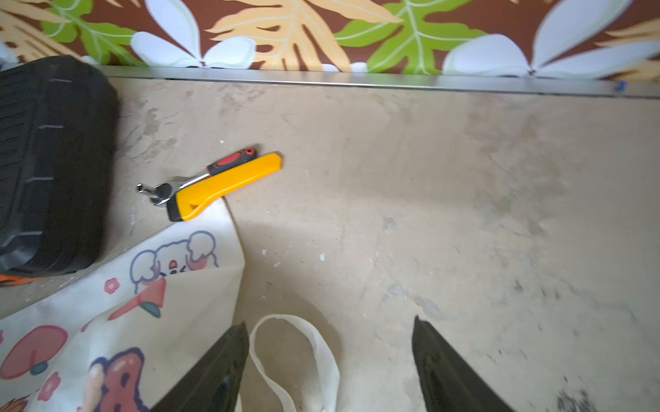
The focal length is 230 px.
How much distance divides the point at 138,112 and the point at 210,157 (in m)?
0.157

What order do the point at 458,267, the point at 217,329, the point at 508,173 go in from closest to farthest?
the point at 217,329 → the point at 458,267 → the point at 508,173

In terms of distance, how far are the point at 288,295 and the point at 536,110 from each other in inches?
14.49

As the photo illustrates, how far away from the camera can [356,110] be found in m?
0.322

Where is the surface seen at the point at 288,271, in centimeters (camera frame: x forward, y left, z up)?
(27.3, 4.9, -7.1)

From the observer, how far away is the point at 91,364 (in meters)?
0.161

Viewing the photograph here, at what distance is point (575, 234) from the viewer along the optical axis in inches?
9.86

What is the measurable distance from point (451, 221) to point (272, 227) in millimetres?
210

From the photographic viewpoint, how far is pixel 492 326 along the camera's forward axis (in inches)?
9.28

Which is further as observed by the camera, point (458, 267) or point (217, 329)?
point (458, 267)

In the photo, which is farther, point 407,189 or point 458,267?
point 407,189

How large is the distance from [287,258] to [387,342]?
136 mm

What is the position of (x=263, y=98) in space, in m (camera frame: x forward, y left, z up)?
(0.346, 0.099, 0.149)

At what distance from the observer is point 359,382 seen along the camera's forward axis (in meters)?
0.235

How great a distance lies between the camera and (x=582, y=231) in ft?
0.821

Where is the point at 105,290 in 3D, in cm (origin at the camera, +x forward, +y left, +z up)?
(29.2, 28.3, -9.9)

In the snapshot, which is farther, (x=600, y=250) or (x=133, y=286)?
(x=133, y=286)

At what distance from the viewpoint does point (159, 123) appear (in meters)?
0.355

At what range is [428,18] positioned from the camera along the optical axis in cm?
28.0

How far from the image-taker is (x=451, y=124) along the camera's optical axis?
11.83 inches

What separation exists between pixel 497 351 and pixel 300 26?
0.420 meters

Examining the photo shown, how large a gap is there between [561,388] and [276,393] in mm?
270

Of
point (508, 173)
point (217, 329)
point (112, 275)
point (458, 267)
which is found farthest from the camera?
point (112, 275)
